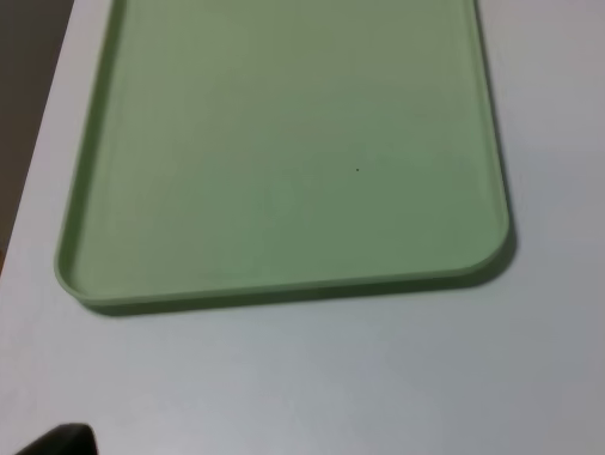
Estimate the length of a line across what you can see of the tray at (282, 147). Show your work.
Physical span ≈ 26.1 cm
Opposite edges: (79, 154), (497, 154)
Span in the image = 497 − 79 = 418 px
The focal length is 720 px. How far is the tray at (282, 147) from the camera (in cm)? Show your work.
Depth = focal length × physical span / span in the image = 720 × 26.1 / 418 = 45.0 cm
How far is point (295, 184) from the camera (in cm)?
43.9
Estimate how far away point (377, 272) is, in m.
0.397
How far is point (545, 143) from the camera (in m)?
0.443
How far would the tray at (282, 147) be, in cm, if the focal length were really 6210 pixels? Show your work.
Depth = focal length × physical span / span in the image = 6210 × 26.1 / 418 = 387.8 cm
